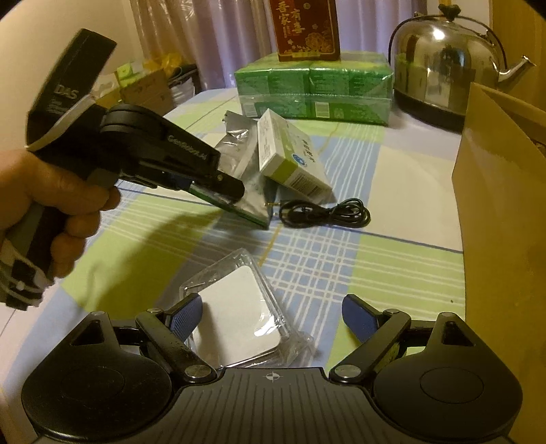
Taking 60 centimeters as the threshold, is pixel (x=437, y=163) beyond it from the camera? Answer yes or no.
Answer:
no
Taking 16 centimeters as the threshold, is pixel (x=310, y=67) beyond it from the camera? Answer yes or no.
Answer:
yes
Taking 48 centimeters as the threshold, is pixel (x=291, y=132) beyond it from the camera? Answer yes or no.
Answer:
no
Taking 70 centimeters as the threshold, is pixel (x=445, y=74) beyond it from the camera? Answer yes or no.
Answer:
no
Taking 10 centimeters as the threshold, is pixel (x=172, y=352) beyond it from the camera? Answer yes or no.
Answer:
no
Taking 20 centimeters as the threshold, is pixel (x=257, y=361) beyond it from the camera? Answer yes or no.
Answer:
no
